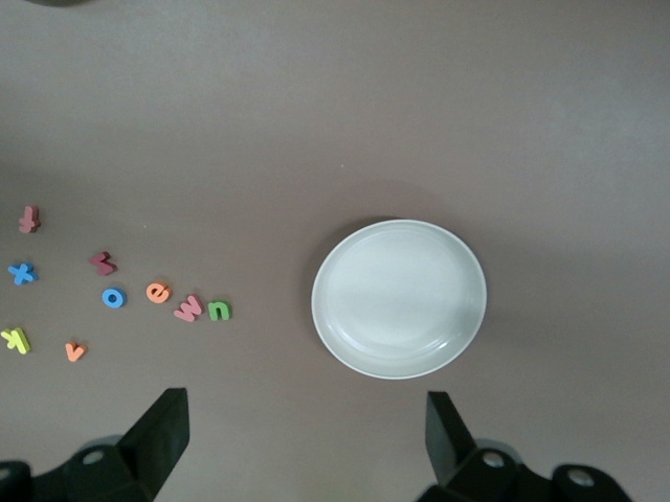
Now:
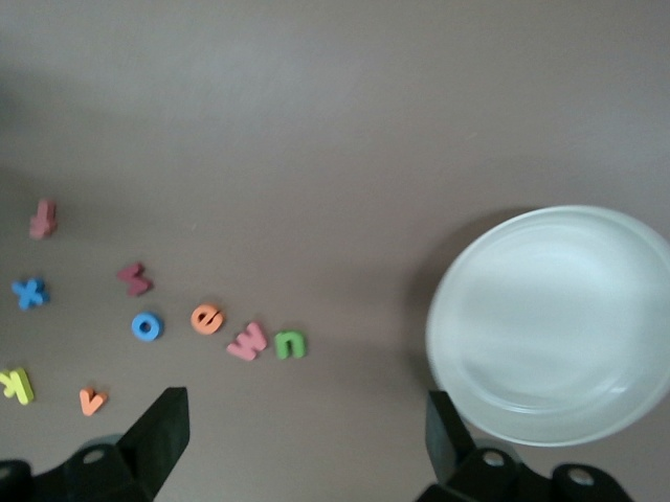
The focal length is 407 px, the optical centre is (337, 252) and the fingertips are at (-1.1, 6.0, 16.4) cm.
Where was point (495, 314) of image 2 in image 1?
[362, 290]
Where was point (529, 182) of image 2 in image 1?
[384, 199]
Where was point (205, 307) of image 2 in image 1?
[156, 284]
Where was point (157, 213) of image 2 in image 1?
[117, 215]
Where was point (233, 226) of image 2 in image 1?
[174, 225]
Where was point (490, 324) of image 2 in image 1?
[358, 298]
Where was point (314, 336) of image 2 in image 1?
[236, 304]
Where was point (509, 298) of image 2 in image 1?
[371, 280]
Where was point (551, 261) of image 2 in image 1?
[399, 254]
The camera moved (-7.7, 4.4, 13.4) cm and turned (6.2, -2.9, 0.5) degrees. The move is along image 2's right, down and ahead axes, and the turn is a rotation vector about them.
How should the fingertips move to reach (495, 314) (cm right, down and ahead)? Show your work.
Same point in image 1: (362, 290)
Lens distortion: small
Without the rotation = (362, 290) rotated by (-6.2, 2.9, -0.5) degrees = (384, 335)
Disparity in x = 384 - 495 = -111 px
Pixels from centre = 384 - 337 = 47 px
Depth = (focal length * move right - pixels from centre * move ahead) / disparity = (407 * (-7.7) - 47 * 13.4) / (-111) = (-3133.9 - 629.8) / (-111) = -3763.7 / (-111) = 33.9 cm
Right of the camera = (x - centre x) * depth / focal length = (495 - 337) * 33.9 / 407 = 13.2 cm
Down from the camera = (y - centre y) * depth / focal length = (314 - 252) * 33.9 / 407 = 5.2 cm
From the fingertips = (right, down, depth) - fingertips = (13.2, 5.2, 33.9) - (-1.1, 6.0, 16.4) = (14.3, -0.8, 17.5) cm
Between the fingers? no
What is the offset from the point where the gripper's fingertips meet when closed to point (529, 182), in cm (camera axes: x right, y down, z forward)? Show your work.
Same point in image 1: (384, 199)
Lens distortion: small
Without the rotation = (384, 199) rotated by (-6.2, 2.9, -0.5) degrees = (404, 243)
Disparity in x = 404 - 529 = -125 px
Pixels from centre = 404 - 337 = 67 px
Depth = (focal length * move right - pixels from centre * move ahead) / disparity = (407 * (-7.7) - 67 * 13.4) / (-125) = (-3133.9 - 897.8) / (-125) = -4031.7 / (-125) = 32.3 cm
Right of the camera = (x - centre x) * depth / focal length = (529 - 337) * 32.3 / 407 = 15.2 cm
Down from the camera = (y - centre y) * depth / focal length = (182 - 252) * 32.3 / 407 = -5.6 cm
From the fingertips = (right, down, depth) - fingertips = (15.2, -5.6, 32.3) - (-1.1, 6.0, 16.4) = (16.3, -11.6, 15.9) cm
Between the fingers? no
